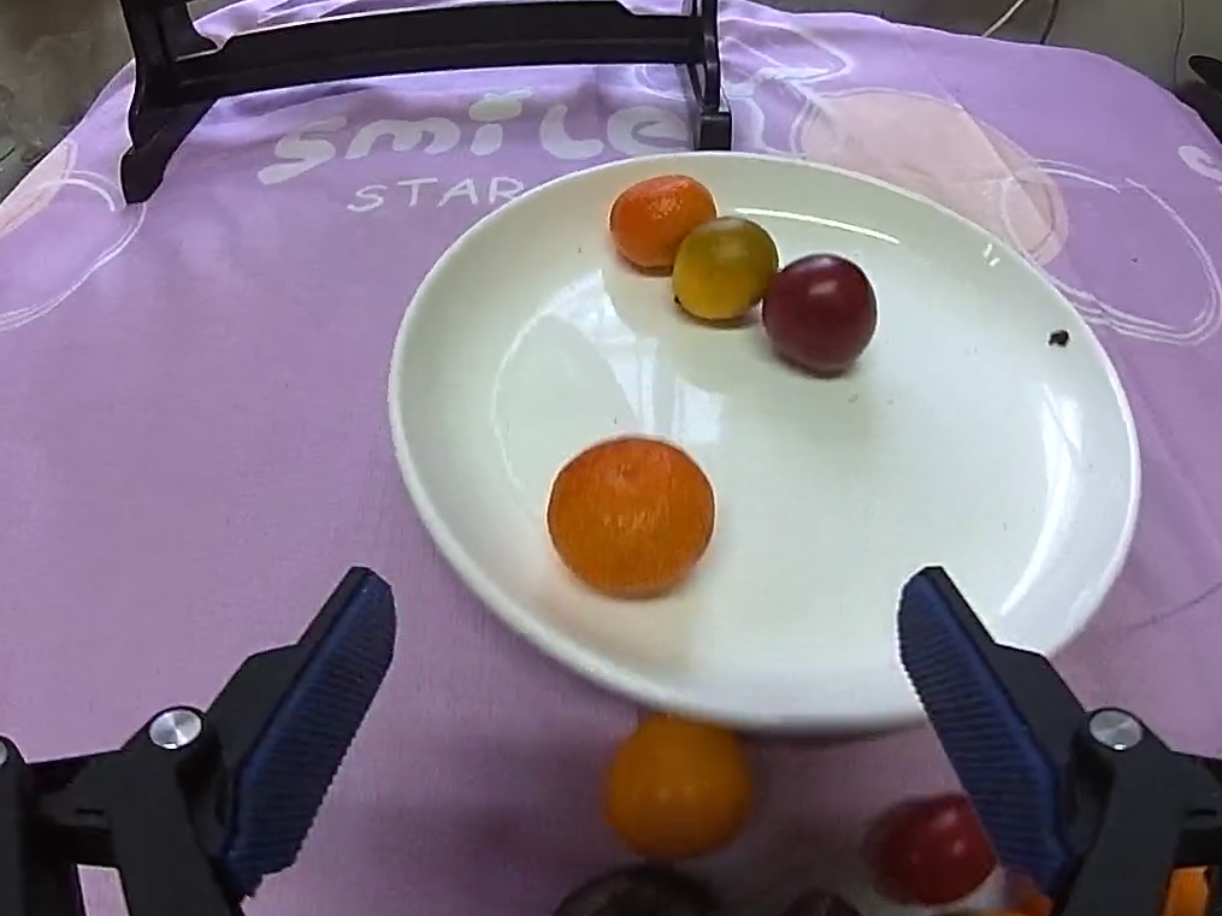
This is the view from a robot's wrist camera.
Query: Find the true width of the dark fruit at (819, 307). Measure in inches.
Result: approximately 1.6 in
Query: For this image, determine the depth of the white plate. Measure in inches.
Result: approximately 9.7 in
